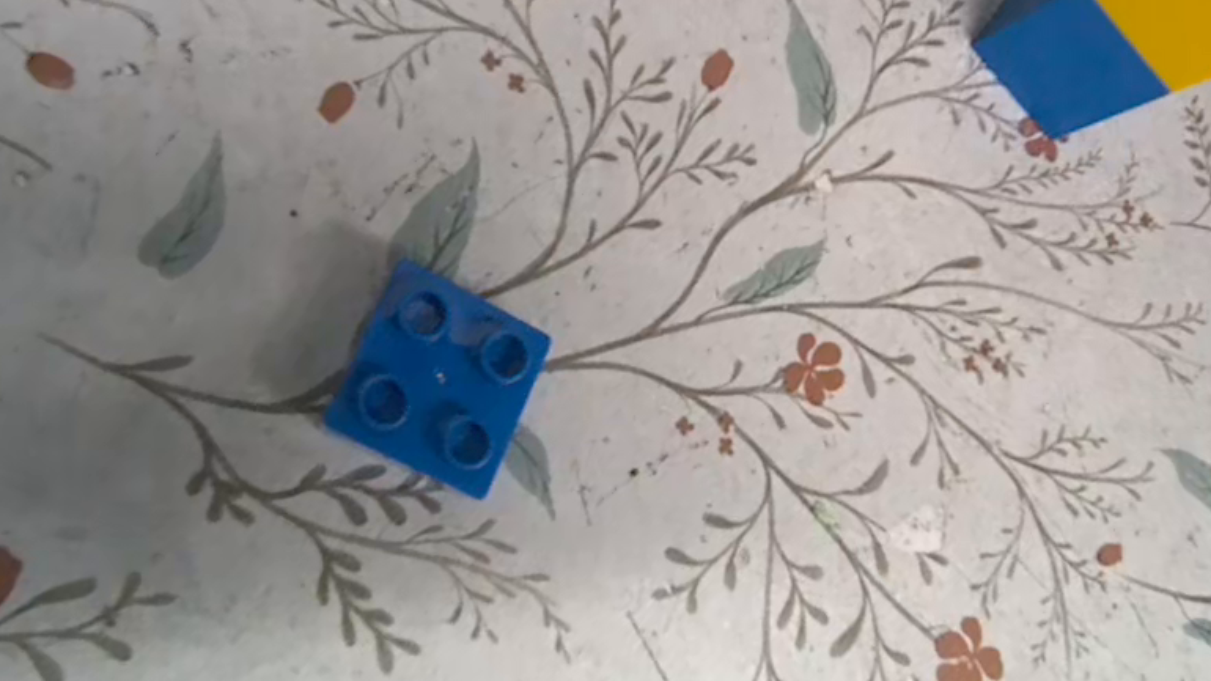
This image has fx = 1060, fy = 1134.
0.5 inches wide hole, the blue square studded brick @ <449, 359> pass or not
No
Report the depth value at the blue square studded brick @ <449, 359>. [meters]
Close to 0.191 meters.
